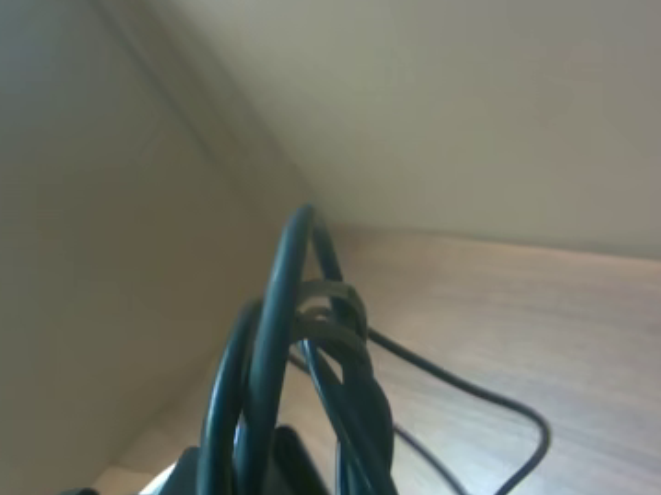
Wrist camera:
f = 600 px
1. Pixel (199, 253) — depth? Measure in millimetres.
1027
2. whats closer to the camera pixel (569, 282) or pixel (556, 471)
pixel (556, 471)
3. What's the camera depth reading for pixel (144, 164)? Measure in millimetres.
964
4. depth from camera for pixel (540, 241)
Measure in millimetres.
820
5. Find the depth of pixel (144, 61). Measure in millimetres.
951
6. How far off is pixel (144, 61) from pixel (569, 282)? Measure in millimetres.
706
